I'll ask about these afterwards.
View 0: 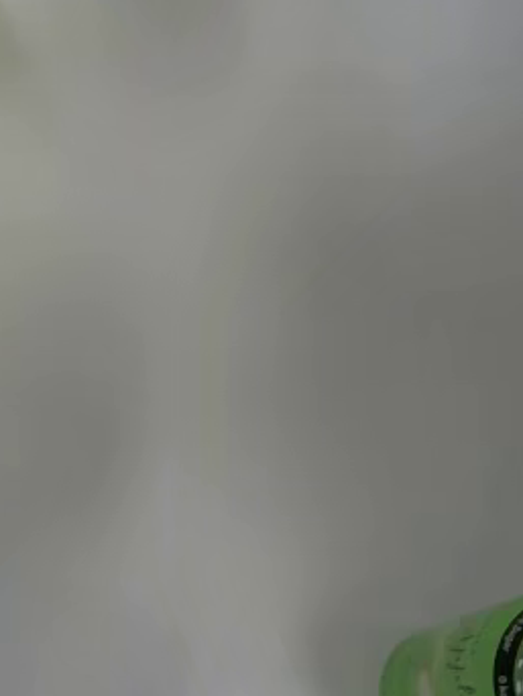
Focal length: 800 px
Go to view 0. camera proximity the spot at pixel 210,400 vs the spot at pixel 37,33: The spot at pixel 210,400
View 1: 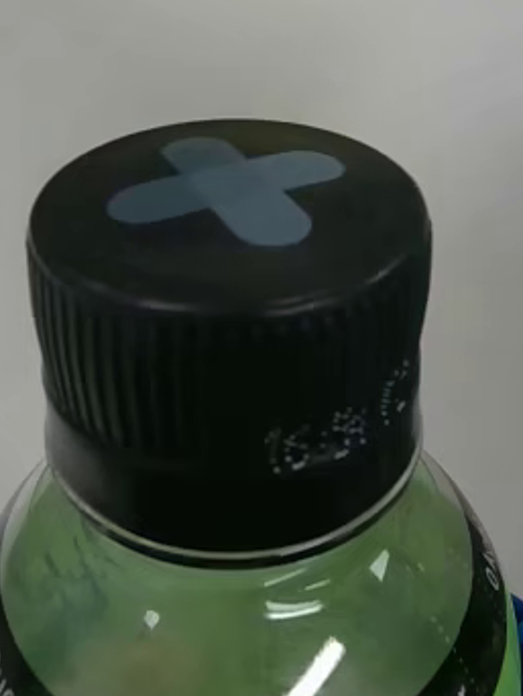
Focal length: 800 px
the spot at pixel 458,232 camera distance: 41.7 centimeters
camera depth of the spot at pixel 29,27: 40.7 centimeters
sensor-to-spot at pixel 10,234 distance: 37.3 centimeters
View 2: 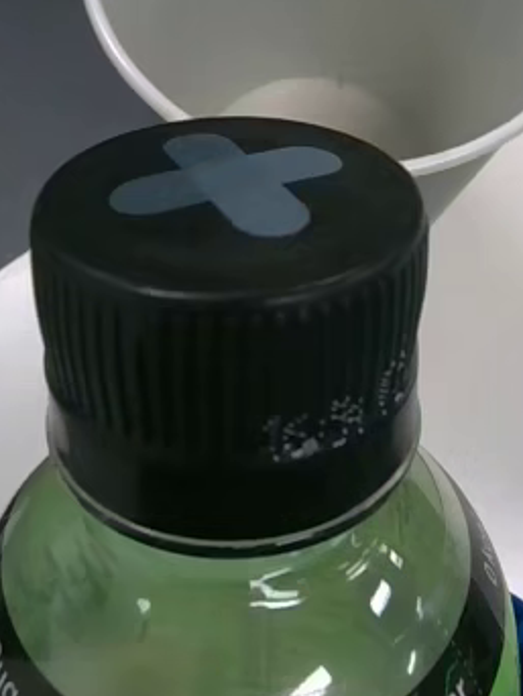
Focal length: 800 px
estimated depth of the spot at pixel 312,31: 50.4 centimeters
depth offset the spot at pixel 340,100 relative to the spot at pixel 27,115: -81.6 centimeters
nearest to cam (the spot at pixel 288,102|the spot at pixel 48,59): The spot at pixel 288,102
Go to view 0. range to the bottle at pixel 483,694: 25.7 centimeters
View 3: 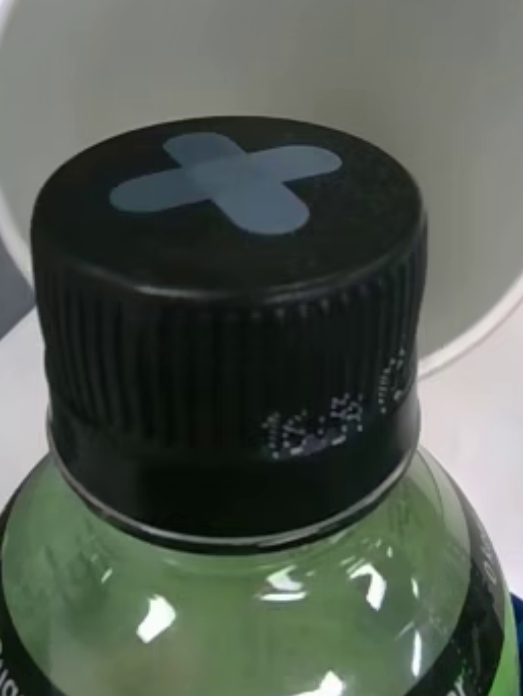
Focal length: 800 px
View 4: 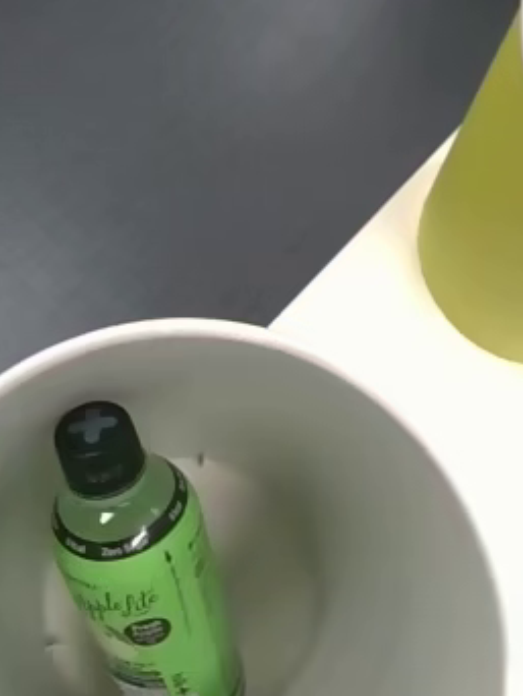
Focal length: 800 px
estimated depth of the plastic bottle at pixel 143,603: 31.7 centimeters
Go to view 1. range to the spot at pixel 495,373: 39.8 centimeters
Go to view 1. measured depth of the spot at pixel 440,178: 42.5 centimeters
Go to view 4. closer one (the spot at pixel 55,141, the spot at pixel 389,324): The spot at pixel 389,324
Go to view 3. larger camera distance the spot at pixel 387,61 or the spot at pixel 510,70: The spot at pixel 387,61
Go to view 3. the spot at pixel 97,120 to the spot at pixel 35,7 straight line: 9.8 centimeters
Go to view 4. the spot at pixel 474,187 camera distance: 39.5 centimeters
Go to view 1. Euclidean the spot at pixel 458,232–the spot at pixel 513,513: 14.4 centimeters
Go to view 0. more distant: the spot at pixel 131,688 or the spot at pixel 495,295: The spot at pixel 495,295
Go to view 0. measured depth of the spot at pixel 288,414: 46.0 centimeters
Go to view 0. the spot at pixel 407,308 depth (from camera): 49.4 centimeters
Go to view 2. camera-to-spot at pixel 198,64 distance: 47.5 centimeters
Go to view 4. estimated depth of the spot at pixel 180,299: 129.8 centimeters
